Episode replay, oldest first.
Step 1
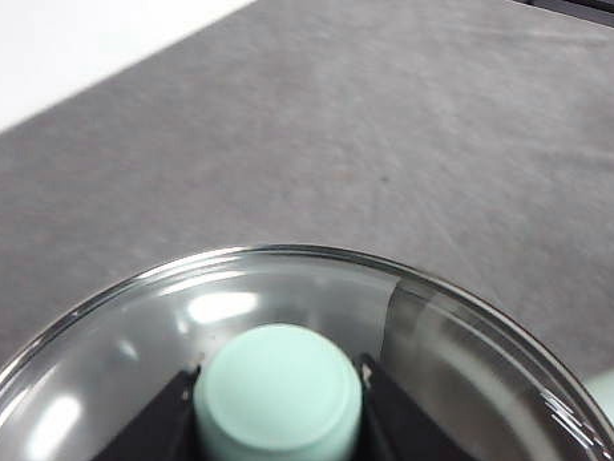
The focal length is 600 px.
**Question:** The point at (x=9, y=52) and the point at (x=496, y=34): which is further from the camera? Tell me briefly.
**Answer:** The farther one is the point at (x=496, y=34).

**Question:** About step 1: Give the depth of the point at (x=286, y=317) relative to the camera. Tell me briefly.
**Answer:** It's about 0.193m away.

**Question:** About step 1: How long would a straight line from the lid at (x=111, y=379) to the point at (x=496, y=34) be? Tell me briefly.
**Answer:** My estimate is 0.597m.

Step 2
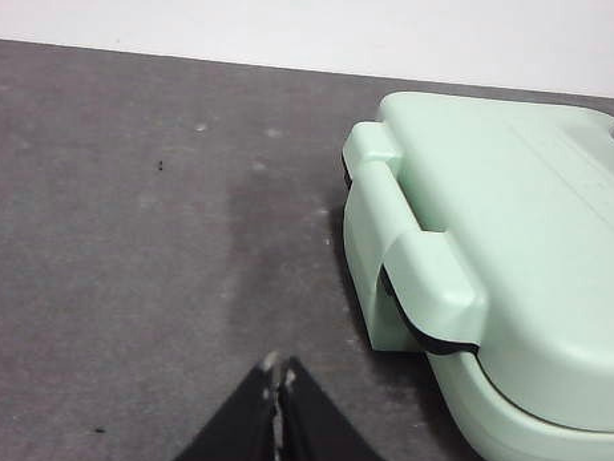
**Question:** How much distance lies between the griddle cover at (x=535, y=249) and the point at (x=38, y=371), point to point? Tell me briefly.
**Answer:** Looks like 0.221m.

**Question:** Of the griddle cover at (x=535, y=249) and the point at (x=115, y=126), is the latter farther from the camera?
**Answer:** yep

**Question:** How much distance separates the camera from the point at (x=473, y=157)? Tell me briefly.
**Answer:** Estimated at 0.321m.

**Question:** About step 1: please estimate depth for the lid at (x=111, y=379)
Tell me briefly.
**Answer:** It's about 0.174m away.

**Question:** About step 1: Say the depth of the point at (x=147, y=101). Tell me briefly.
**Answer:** Approximately 0.542m.

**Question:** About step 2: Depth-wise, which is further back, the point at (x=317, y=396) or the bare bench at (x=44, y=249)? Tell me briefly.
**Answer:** The bare bench at (x=44, y=249) is the more distant one.

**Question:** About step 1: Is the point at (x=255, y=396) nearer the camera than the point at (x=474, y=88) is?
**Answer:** yep

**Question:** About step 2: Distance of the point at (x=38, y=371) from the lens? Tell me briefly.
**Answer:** The point at (x=38, y=371) sits about 0.268m away.

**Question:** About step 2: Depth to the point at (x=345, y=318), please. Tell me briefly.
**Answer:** It's roughly 0.332m from the lens.

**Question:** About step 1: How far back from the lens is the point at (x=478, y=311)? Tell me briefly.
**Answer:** It's 0.184m away.

